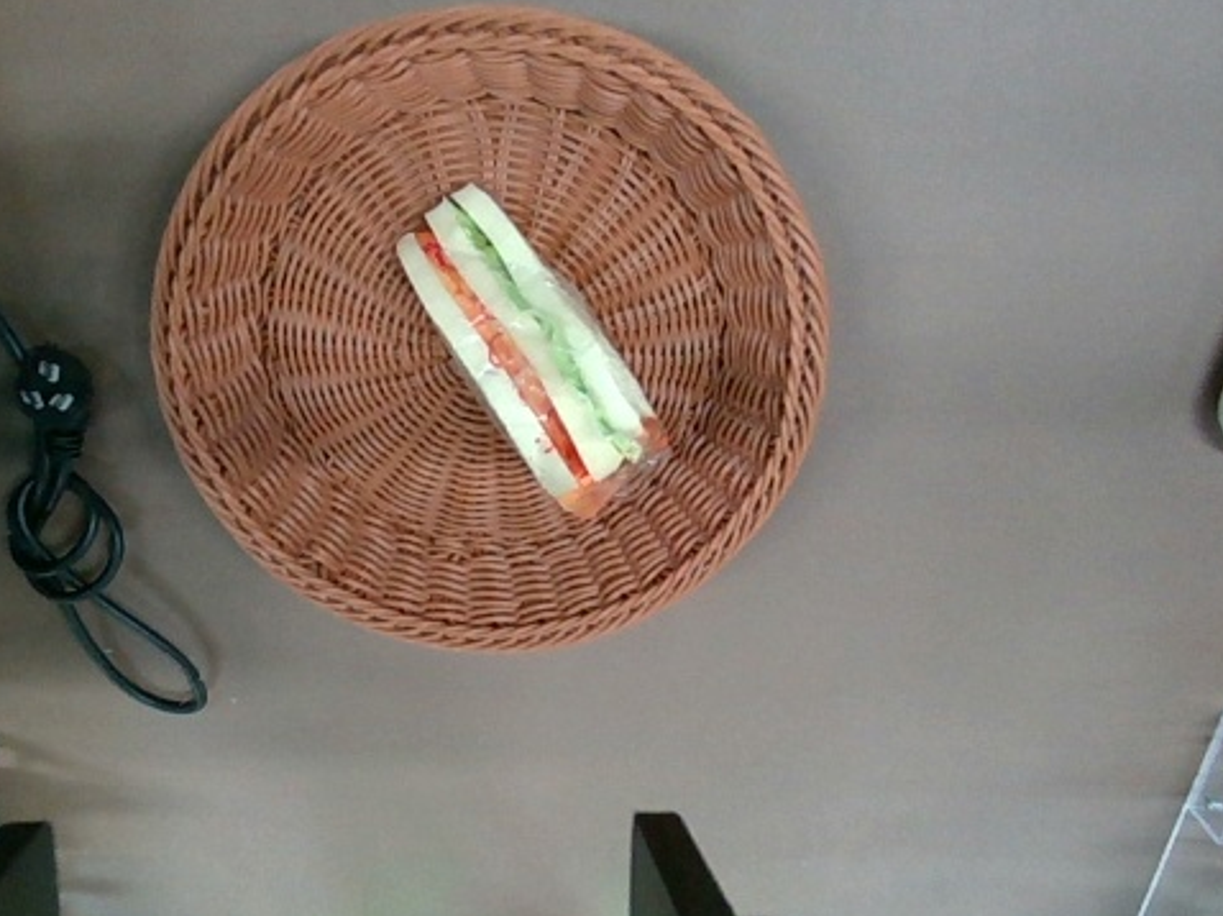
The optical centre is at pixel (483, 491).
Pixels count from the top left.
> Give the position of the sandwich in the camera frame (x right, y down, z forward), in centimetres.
3.1, -3.7, 37.9
